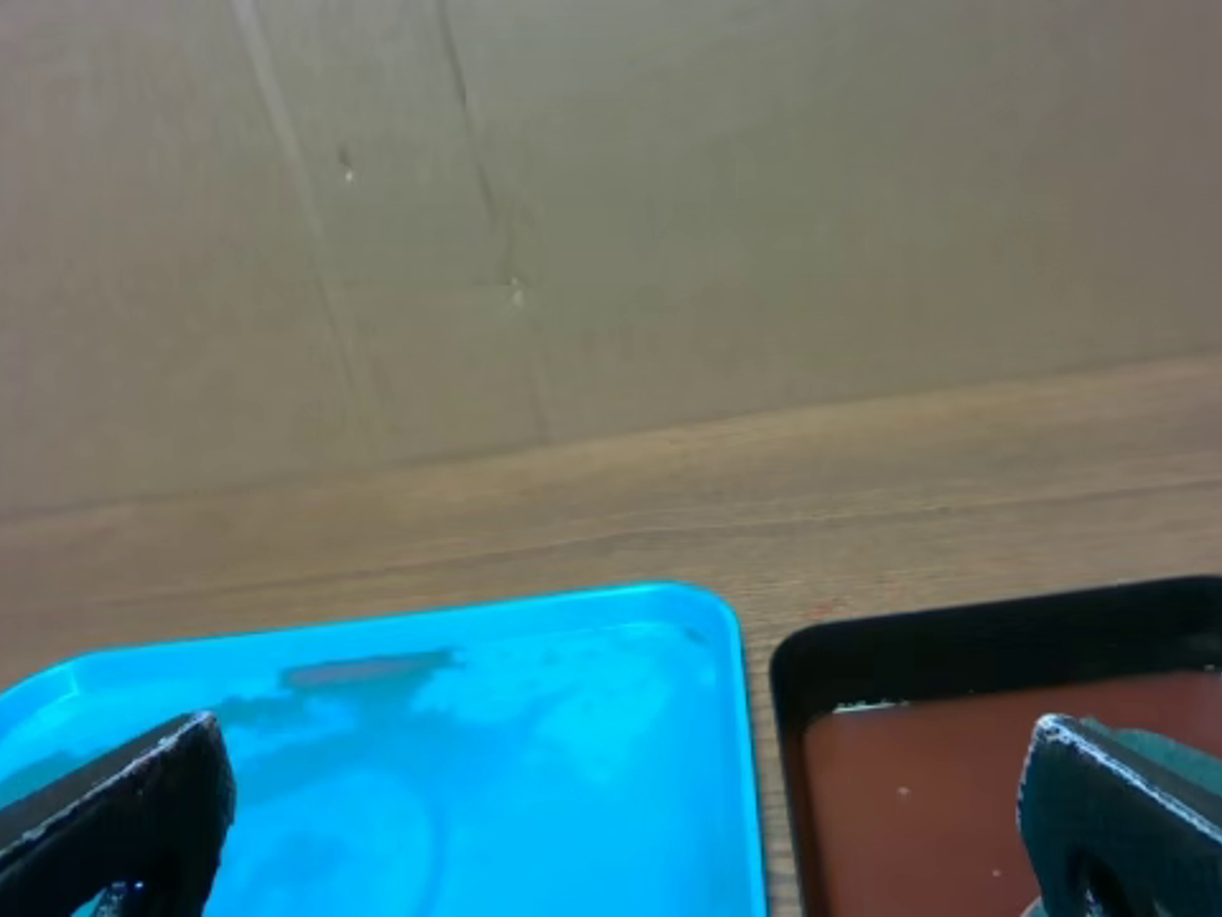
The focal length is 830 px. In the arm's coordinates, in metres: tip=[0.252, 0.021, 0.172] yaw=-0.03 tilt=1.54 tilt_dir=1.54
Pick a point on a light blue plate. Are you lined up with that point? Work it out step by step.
Light blue plate: pixel (490, 752)
Spot straight below the gripper: below the picture
Error right in the picture ~ -0.097 m
Error up in the picture ~ 0.196 m
Picture right, in the arm's axes = (cos(yaw), sin(yaw)) = (cos(-0.03), sin(-0.03)) = (1.000, -0.030)
Picture up, in the arm's axes = (-sin(yaw), cos(yaw)) = (0.030, 1.000)
Move = error right * picture right + error up * picture up = -0.097 * (1.000, -0.030) + 0.196 * (0.030, 1.000) = (-0.091, 0.199) m
New position = tip + move = (0.252, 0.021) + (-0.091, 0.199) = (0.161, 0.220) m
Distance to move = sqrt((-0.091)**2 + 0.199**2) = 0.219 m
Lined up (within 0.02 m)? 0.219 >= 0.02, so no
